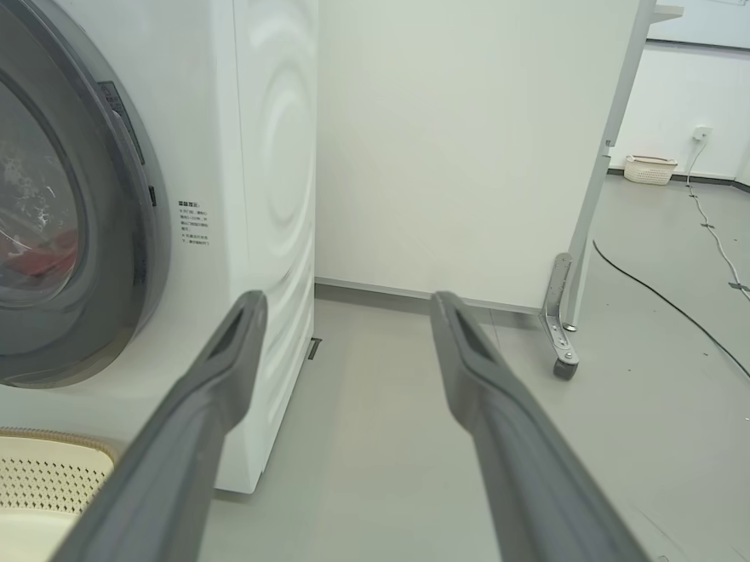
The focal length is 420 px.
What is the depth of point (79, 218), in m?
0.411
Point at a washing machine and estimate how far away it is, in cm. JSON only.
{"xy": [54, 109], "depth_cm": 35.5}
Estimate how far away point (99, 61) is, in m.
0.350
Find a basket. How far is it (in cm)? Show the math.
Pixel: (648, 170)
Edge pixels: (624, 167), (671, 172)
Span in pixels = sqrt((671 - 624)^2 + (172 - 167)^2) = 47 px
Physical span ≈ 32.2 cm
Distance from the camera = focal length * physical span / span in pixels = 420 * 32.2 / 47 = 287.7 cm
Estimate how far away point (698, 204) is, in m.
2.356
